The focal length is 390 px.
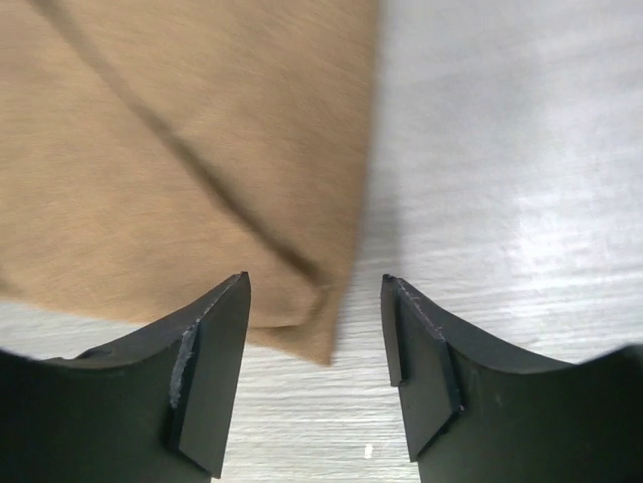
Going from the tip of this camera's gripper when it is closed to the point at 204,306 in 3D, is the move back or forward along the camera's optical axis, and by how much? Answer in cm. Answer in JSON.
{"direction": "back", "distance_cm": 4.0}

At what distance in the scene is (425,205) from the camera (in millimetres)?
193

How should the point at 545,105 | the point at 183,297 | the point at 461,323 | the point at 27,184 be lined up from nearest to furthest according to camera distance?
the point at 461,323
the point at 545,105
the point at 183,297
the point at 27,184

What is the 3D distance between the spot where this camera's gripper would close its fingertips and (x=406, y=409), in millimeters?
53

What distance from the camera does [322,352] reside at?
0.210m

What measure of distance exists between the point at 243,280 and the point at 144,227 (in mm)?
96

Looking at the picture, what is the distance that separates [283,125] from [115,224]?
0.349 ft

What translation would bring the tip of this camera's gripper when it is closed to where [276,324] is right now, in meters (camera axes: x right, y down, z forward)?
(-0.021, 0.024, 0.051)

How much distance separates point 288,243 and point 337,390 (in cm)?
8.6

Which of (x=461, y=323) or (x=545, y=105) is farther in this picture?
(x=545, y=105)

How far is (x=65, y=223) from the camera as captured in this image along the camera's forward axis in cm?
22.0

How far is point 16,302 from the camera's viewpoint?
0.246m

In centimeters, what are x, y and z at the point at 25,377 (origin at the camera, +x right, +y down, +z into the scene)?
(-3.3, 1.5, 4.3)

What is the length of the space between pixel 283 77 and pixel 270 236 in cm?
8.0

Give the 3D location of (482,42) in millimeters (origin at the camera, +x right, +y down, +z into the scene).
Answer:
(73, -91, 179)

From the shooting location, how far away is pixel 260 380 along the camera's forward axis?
8.83 inches

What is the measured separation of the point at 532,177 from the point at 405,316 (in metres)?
0.109

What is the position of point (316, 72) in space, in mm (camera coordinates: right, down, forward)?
(-3, -83, 194)

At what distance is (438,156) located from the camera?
189 millimetres

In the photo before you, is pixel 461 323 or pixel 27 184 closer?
pixel 461 323

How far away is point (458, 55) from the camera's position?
18.2 centimetres

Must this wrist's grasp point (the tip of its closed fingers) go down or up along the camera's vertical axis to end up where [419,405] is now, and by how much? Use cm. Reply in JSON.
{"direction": "down", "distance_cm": 2.4}

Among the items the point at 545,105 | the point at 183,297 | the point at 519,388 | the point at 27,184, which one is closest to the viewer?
the point at 519,388

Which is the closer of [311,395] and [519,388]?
[519,388]

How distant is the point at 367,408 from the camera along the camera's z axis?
213 millimetres

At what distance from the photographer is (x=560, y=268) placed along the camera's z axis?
0.185 meters

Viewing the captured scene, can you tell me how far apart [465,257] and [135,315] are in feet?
0.564
